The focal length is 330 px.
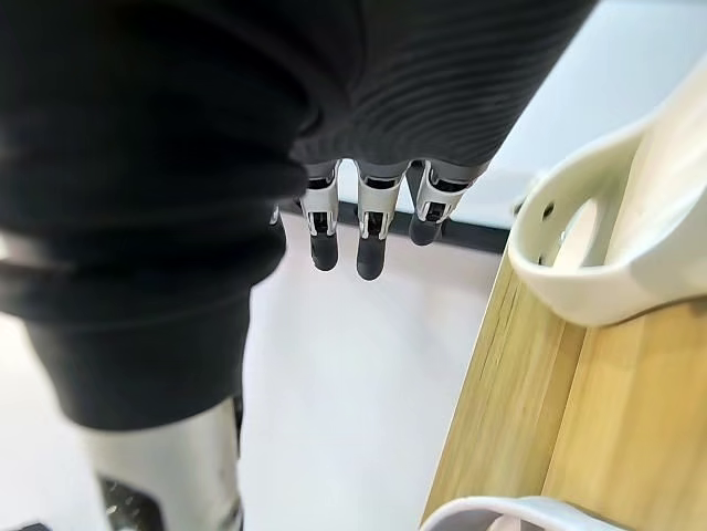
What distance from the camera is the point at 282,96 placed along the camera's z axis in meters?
0.044

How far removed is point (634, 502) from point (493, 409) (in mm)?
171

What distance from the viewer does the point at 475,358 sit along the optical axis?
11.03 inches

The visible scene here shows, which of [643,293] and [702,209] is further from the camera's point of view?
[643,293]

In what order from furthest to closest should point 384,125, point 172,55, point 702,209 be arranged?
1. point 702,209
2. point 384,125
3. point 172,55

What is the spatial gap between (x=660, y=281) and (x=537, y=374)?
5.99 inches

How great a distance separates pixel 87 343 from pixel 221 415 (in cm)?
2.7

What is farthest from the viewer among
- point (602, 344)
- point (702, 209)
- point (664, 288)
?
point (602, 344)

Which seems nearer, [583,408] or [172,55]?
[172,55]

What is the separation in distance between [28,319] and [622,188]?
202 mm

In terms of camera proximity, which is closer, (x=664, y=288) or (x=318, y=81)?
(x=318, y=81)

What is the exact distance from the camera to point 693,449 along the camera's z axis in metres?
0.086

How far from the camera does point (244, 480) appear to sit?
39.4cm

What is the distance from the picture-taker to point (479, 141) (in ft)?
0.241

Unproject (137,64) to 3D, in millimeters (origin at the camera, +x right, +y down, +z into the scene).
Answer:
(-21, -22, 34)

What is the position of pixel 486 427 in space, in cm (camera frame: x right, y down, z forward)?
(11.3, 11.9, 26.3)

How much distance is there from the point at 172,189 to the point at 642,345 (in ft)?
0.532

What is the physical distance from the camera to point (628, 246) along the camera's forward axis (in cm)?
13.4

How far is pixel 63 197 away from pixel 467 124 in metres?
0.067

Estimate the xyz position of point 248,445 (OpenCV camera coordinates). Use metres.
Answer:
(-0.117, 0.204, 0.404)

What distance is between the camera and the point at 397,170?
10.5 cm

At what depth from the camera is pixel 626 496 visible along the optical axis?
13.6 centimetres

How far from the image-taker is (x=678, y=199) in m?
0.108
